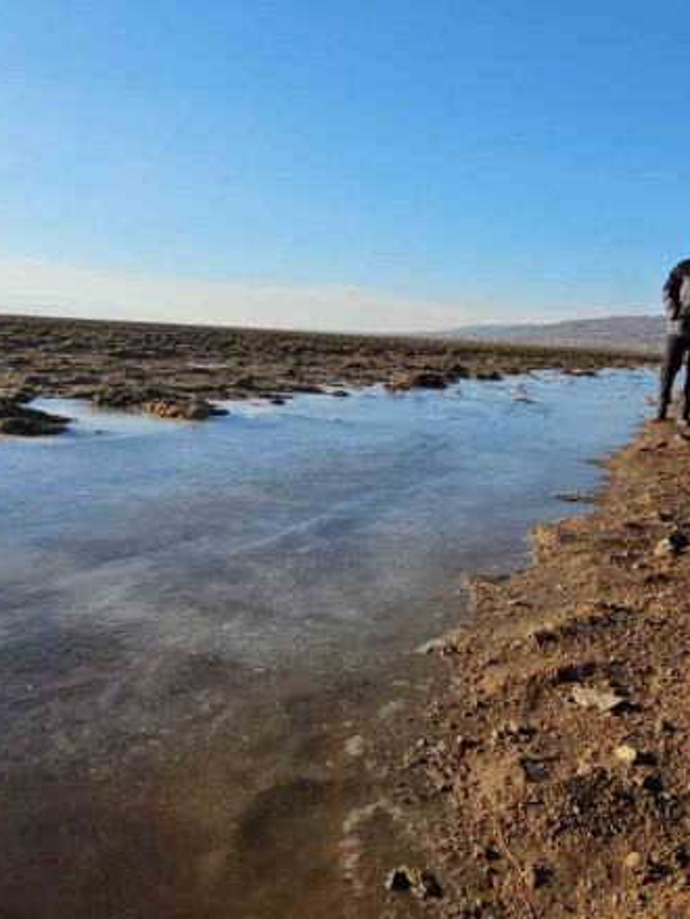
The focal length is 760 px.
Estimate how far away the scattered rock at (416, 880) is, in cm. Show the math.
Endpoints: (385, 877), (441, 893)
Real size ≈ 16.5 cm
Size in the image = √((441 − 385)² + (893 − 877)²) = 58 px
Depth = focal length × real size / size in the image = 760 × 16.5 / 58 = 216.2 cm
